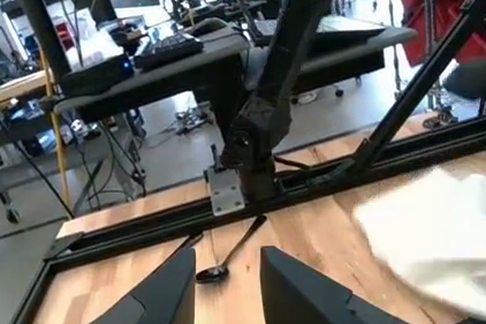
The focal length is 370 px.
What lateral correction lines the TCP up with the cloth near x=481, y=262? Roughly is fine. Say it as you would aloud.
Right: two hundred seventy millimetres.
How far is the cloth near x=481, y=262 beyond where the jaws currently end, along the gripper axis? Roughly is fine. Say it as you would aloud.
Two hundred twenty-six millimetres.
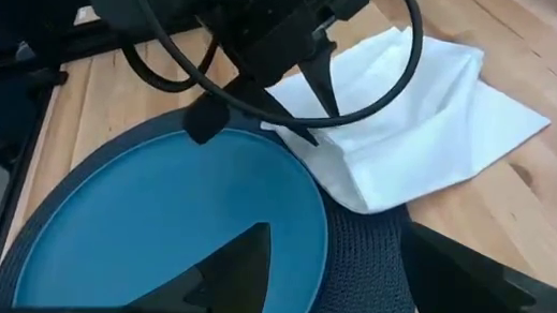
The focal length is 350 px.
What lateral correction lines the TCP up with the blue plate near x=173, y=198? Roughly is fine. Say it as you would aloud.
Left: one hundred thirty-nine millimetres.
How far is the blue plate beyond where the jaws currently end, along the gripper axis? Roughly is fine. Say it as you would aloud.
Two hundred nineteen millimetres.
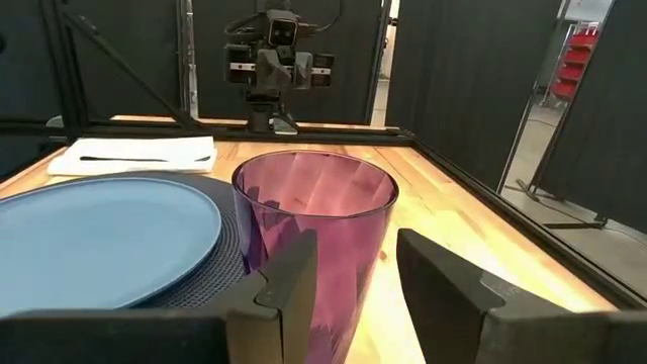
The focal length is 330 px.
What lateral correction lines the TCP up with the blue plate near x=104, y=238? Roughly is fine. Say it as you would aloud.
Left: two hundred fifty-two millimetres.
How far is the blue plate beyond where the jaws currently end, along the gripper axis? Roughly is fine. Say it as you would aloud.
Two hundred sixteen millimetres.
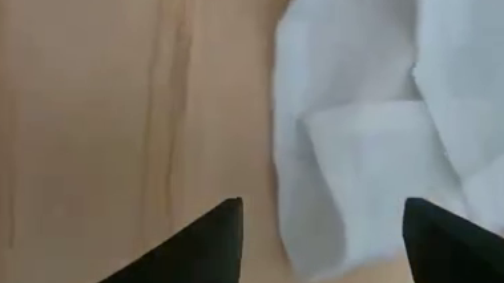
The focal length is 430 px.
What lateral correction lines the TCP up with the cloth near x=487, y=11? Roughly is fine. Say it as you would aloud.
Right: ninety-two millimetres.
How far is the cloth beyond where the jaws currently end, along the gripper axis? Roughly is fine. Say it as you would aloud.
One hundred twenty-eight millimetres.
